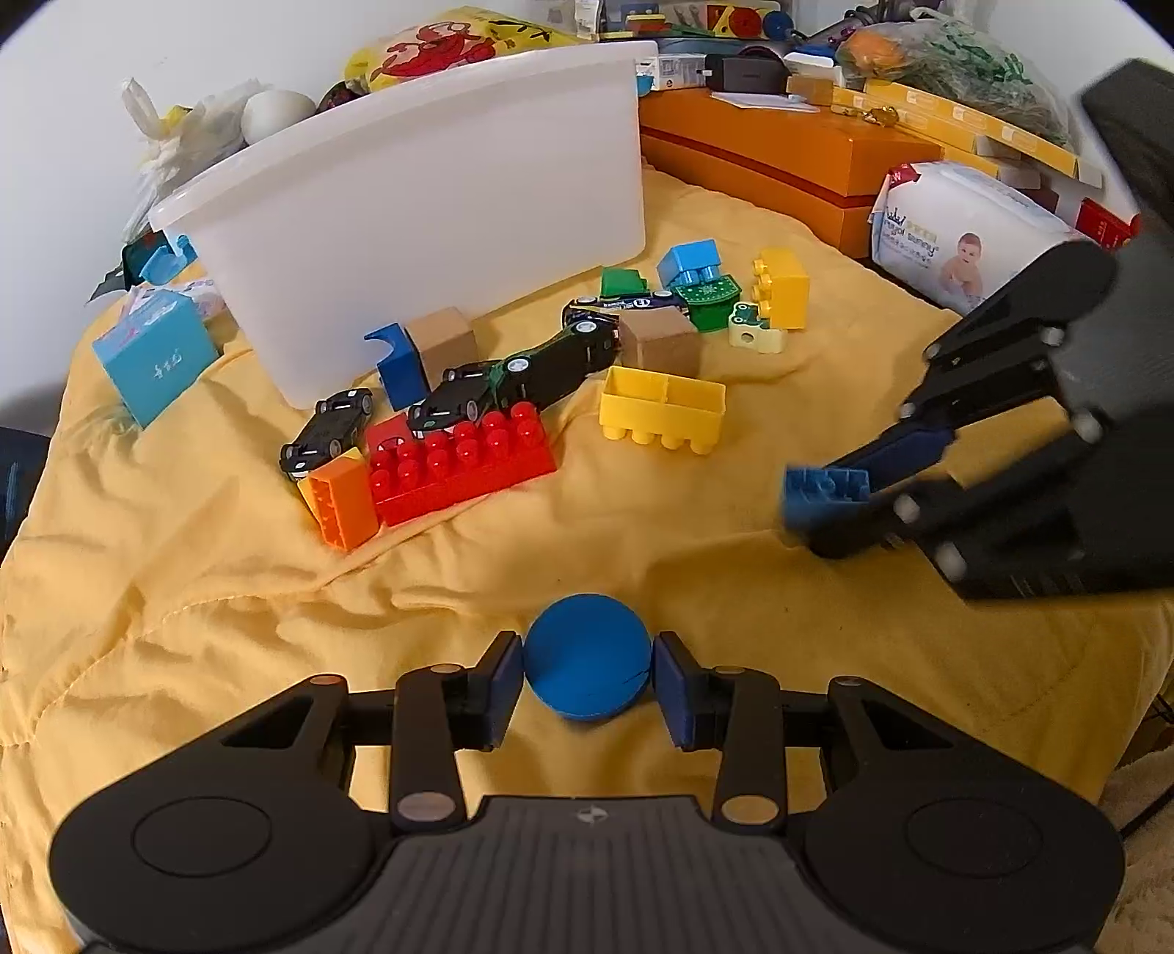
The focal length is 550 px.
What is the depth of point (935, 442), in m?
0.15
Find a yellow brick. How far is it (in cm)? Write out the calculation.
Location: (664, 407)
Edges: (600, 400), (723, 421)
Size in the image = √((723 - 600)² + (421 - 400)²) = 125 px
Actual size ≈ 4.8 cm
Depth = focal length · actual size / size in the image = 550 · 4.8 / 125 = 21.1 cm
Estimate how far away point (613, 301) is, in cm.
25.0
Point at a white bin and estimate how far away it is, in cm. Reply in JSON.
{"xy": [411, 220], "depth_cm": 22.2}
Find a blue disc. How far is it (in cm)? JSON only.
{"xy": [587, 668], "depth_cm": 14.6}
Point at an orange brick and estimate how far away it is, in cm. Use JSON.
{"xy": [341, 503], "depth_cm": 18.7}
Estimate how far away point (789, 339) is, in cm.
25.4
